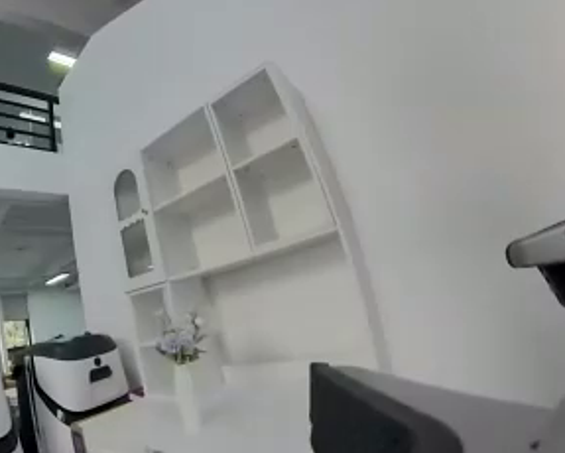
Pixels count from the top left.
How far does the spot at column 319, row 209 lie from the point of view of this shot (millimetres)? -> 1184
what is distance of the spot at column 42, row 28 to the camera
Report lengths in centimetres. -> 249.9
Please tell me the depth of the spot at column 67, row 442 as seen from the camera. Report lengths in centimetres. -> 104.4
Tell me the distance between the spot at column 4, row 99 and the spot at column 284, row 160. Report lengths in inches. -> 118.8
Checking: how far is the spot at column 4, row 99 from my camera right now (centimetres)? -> 195.9
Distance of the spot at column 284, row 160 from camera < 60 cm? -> Nope
